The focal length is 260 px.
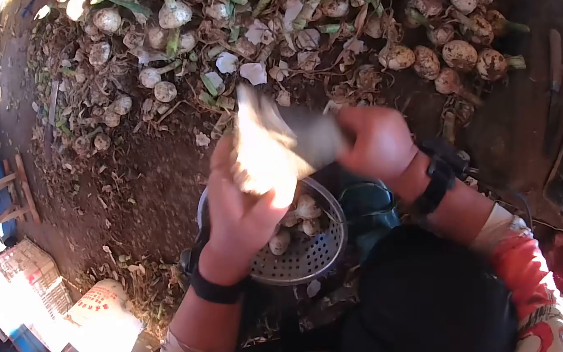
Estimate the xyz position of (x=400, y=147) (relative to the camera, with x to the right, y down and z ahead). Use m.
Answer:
(0.128, -0.031, 0.250)

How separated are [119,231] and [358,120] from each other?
68.6cm

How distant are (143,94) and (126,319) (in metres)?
0.654

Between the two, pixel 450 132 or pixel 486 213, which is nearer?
pixel 486 213

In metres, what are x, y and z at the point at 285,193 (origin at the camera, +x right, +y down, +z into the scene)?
(0.003, 0.014, 0.196)

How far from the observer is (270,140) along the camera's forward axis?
0.195 metres

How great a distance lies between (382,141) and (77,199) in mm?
847

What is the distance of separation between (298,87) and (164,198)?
1.269 ft

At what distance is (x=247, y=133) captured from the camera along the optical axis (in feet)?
0.616

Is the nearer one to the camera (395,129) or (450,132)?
(395,129)

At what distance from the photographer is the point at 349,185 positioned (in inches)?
17.20

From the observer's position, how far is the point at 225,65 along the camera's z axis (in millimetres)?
415

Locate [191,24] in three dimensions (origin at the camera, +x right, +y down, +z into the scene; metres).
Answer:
(-0.148, -0.259, 0.356)

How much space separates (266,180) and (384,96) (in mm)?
332

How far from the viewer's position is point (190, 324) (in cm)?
22.9

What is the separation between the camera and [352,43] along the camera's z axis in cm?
38.2

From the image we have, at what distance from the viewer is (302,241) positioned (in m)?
0.527

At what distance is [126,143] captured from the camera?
1.669 feet

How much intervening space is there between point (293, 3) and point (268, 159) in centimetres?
28.5

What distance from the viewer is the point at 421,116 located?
42.0 centimetres
